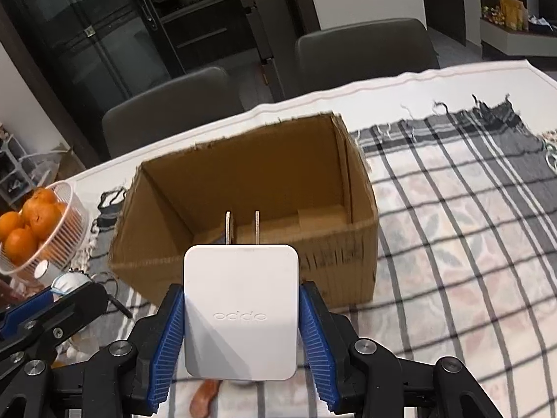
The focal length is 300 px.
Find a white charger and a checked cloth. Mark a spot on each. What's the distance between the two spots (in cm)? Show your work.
White charger: pixel (240, 289), depth: about 11.1 cm
Checked cloth: pixel (465, 263), depth: about 27.6 cm
Difference across the image: about 26.3 cm
Depth difference = 27.6 - 11.1 = 16.5 cm
Total distance = sqrt(difference across the image^2 + depth difference^2) = sqrt(26.3^2 + 16.5^2) = 31.0 cm
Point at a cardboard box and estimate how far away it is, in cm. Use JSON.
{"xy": [297, 170], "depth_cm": 34.4}
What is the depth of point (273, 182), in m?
0.360
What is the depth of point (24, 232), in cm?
45.5
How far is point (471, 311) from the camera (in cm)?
23.9
